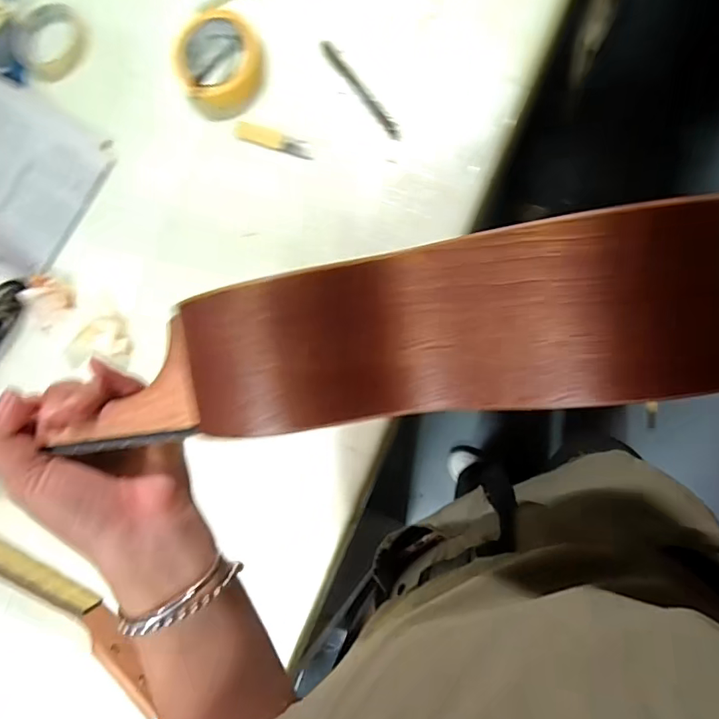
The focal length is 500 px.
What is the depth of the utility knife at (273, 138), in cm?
55.6
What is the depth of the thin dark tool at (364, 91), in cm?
53.8
